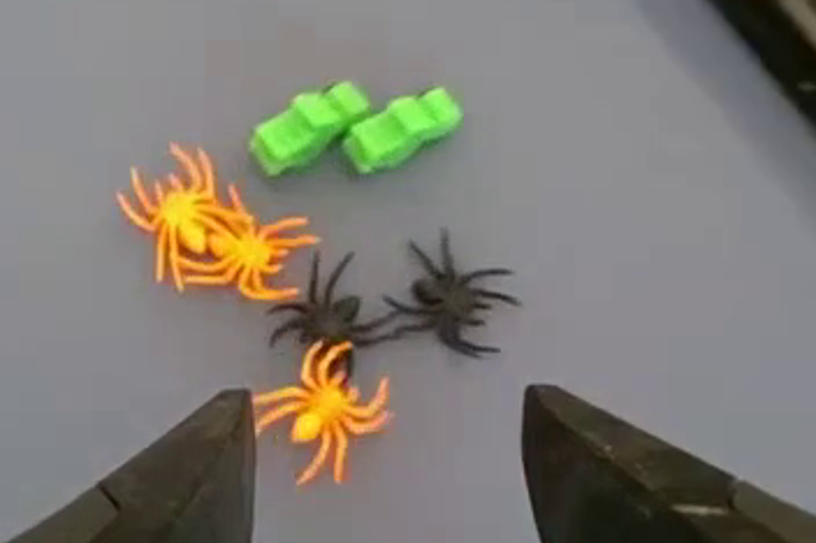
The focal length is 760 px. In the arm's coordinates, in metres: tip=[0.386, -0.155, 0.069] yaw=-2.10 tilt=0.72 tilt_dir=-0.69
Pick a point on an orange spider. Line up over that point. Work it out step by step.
Orange spider: at (321, 407)
Where the gripper would land: (310, 497)
Offset right in the picture ≈ 0.002 m
Offset up in the picture ≈ 0.022 m
Picture right, in the arm's axes = (cos(yaw), sin(yaw)) = (cos(-2.10), sin(-2.10)) = (-0.505, -0.863)
Picture up, in the arm's axes = (-sin(yaw), cos(yaw)) = (0.863, -0.505)
Move = offset right * picture right + offset up * picture up = 0.002 * (-0.505, -0.863) + 0.022 * (0.863, -0.505) = (0.018, -0.013) m
New position = tip + move = (0.386, -0.155) + (0.018, -0.013) = (0.404, -0.168) m
Length of the move = sqrt(0.018^2 + (-0.013)^2) = 0.022 m
Lined up already (within 0.02 m)? 0.022 >= 0.02, so no
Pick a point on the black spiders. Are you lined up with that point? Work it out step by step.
Black spiders: at (453, 302)
Where the gripper would land: (310, 497)
Offset right in the picture ≈ 0.037 m
Offset up in the picture ≈ 0.051 m
Picture right, in the arm's axes = (cos(yaw), sin(yaw)) = (cos(-2.10), sin(-2.10)) = (-0.505, -0.863)
Picture up, in the arm's axes = (-sin(yaw), cos(yaw)) = (0.863, -0.505)
Move = offset right * picture right + offset up * picture up = 0.037 * (-0.505, -0.863) + 0.051 * (0.863, -0.505) = (0.025, -0.058) m
New position = tip + move = (0.386, -0.155) + (0.025, -0.058) = (0.411, -0.213) m
Length of the move = sqrt(0.025^2 + (-0.058)^2) = 0.063 m
Lined up (within 0.02 m)? 0.063 >= 0.02, so no
